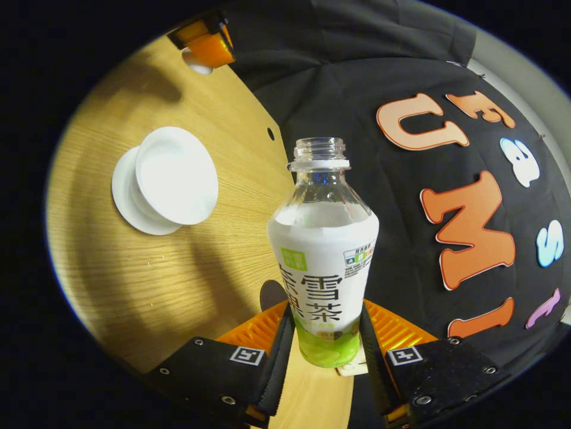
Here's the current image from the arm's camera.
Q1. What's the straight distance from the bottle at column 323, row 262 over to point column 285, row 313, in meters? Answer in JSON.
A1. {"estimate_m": 0.073}

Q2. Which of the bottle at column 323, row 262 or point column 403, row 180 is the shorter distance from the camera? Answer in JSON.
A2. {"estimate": "bottle at column 323, row 262"}

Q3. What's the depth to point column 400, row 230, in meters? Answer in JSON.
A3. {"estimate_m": 0.442}

